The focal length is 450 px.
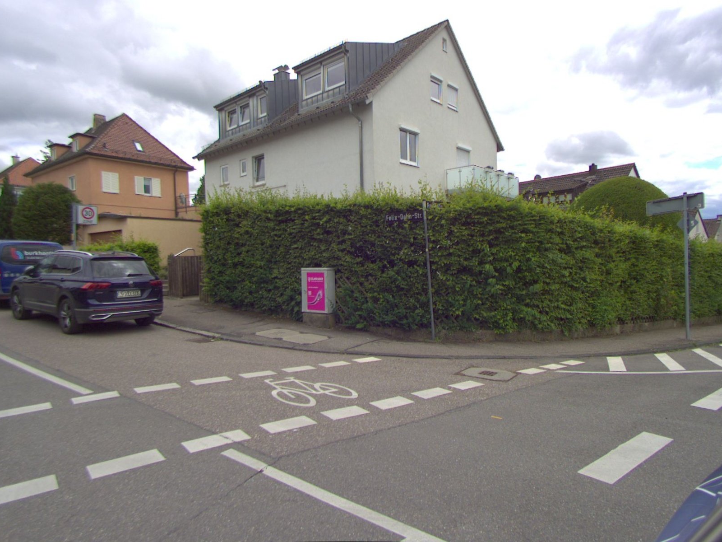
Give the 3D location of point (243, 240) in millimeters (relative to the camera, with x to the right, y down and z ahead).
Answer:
(-3068, -754, 11639)

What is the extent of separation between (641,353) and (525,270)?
2750mm

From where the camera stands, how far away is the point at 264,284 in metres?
11.3

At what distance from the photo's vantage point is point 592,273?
10597 mm

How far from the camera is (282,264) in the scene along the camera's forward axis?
10.9m

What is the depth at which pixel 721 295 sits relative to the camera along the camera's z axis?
1754 centimetres

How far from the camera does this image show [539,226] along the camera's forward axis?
31.8 feet

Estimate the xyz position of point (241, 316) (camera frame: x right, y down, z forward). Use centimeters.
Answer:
(-302, 111, 1127)

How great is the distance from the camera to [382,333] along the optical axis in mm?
9619

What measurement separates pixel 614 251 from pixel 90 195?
106 feet

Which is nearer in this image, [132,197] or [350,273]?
[350,273]

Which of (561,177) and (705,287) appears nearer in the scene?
(705,287)

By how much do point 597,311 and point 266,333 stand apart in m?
8.08

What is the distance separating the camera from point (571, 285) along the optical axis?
1125 cm

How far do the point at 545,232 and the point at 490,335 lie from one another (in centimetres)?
245

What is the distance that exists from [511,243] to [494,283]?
89cm

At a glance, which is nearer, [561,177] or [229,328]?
[229,328]

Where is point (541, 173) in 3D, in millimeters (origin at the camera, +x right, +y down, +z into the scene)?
(19024, -9954, 47732)

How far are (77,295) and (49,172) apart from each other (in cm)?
3348

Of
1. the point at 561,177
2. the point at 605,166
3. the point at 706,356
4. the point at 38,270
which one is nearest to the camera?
the point at 706,356

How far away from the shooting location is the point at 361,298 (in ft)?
32.0

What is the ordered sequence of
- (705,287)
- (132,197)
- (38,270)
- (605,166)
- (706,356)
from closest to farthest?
1. (706,356)
2. (38,270)
3. (705,287)
4. (132,197)
5. (605,166)

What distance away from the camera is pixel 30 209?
86.9 ft
